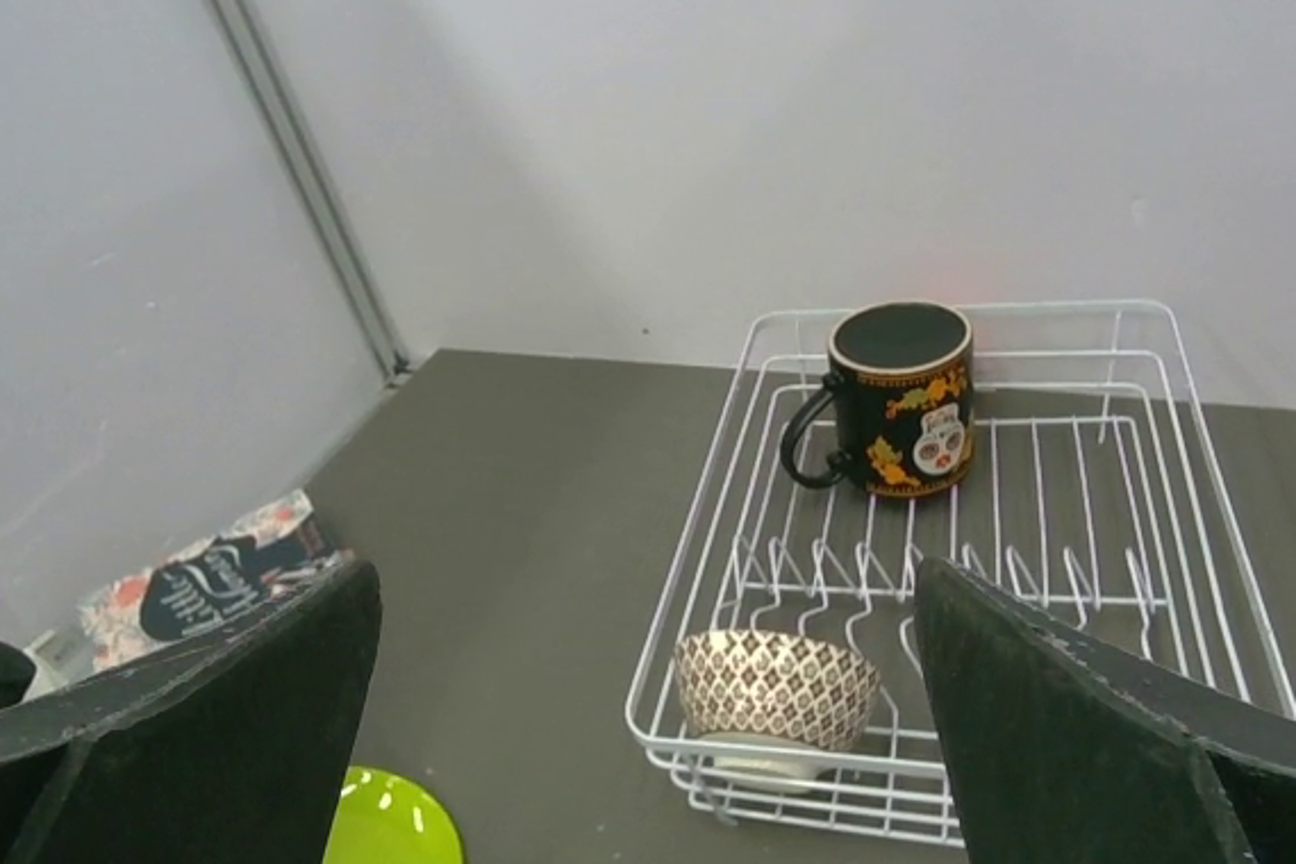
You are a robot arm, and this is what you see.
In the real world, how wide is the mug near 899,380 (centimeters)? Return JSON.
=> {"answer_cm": 11.6}
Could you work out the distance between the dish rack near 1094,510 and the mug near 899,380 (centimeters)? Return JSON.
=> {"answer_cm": 18.1}
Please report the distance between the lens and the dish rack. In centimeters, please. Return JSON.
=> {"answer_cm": 64.4}
